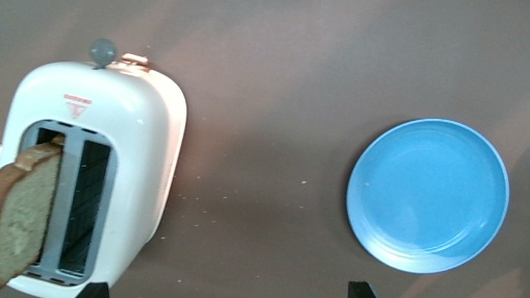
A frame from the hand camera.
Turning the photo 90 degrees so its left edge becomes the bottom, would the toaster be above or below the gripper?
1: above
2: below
2
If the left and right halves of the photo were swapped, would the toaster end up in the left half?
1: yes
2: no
2
